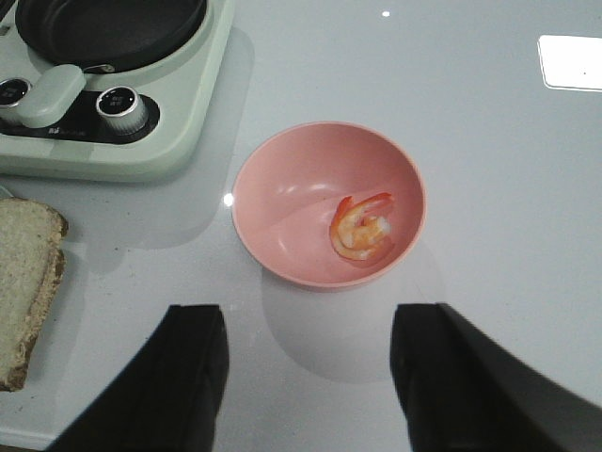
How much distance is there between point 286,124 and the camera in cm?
43.2

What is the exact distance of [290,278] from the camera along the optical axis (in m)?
0.290

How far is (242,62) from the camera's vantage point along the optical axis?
0.475 meters

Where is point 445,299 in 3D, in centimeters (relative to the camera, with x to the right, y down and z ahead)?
(10.8, 6.2, 34.0)

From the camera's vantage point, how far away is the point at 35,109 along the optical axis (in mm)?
317

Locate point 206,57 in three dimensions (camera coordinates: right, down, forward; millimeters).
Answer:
(-78, -133, 395)

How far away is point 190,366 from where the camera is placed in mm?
86

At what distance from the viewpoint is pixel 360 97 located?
445 millimetres

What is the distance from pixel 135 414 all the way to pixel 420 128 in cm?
39.0

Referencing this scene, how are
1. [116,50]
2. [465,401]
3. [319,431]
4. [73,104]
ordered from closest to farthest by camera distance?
[465,401], [319,431], [73,104], [116,50]

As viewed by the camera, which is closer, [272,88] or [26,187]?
[26,187]

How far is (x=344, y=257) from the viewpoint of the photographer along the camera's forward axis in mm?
347

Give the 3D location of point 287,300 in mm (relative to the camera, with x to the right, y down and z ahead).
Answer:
(-8, 64, 346)

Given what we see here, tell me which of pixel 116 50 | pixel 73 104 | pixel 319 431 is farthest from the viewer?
pixel 116 50

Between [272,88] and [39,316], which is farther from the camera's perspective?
[272,88]

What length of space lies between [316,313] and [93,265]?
18.0cm

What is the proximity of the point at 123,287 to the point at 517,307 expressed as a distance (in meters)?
0.292

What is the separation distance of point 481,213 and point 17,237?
356mm

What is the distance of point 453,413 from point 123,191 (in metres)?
0.372

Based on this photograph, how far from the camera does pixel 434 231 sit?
0.368m

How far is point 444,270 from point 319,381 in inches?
4.91

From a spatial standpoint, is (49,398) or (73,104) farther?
(73,104)

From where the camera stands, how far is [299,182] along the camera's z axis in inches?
14.73
